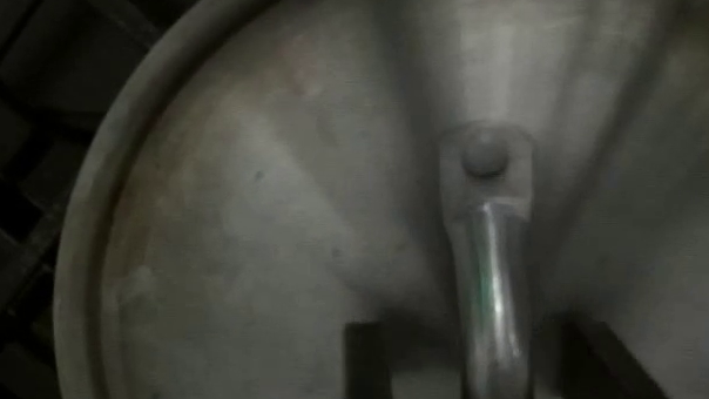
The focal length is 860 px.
Prompt: Looking at this photo, what's the depth of pixel (297, 99)?
Response: around 7.0 in

Prompt: distance from pixel (424, 61) to the arched metal handle @ (491, 285)?
Response: around 1.8 in

Prompt: Depth ordering question: pixel (322, 384) in front of pixel (59, 19) relative to the camera?
Response: yes

Prompt: how about pixel (699, 389), is it farther than 9 in from the camera
Response: no

Prompt: Estimate the camera's range to the arched metal handle @ (491, 285).
Response: around 6.2 in

